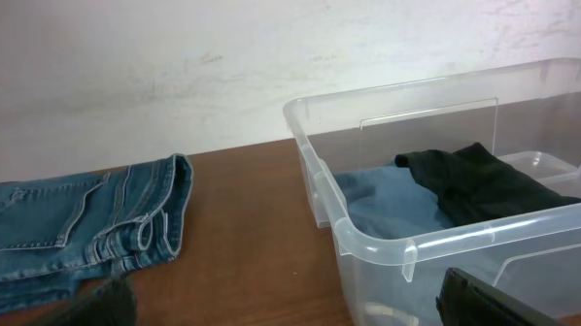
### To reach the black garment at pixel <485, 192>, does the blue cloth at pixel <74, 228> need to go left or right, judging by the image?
Right.

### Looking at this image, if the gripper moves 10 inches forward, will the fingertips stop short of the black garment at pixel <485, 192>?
No.

